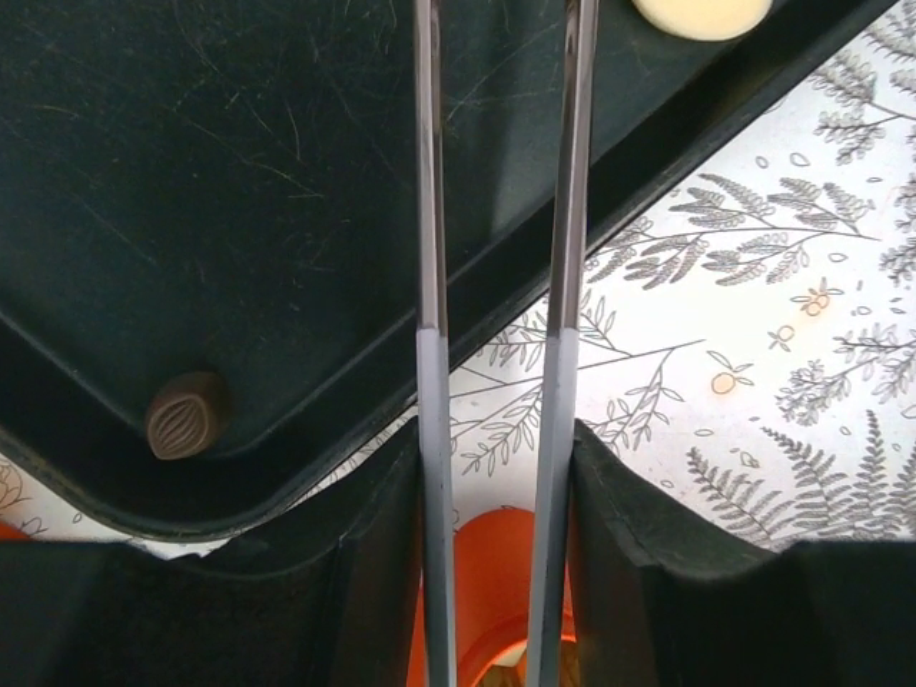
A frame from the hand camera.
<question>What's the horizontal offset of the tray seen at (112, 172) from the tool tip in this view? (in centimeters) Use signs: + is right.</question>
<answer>-10.4</answer>
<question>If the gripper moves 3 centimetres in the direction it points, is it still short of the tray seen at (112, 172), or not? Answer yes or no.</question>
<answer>yes</answer>
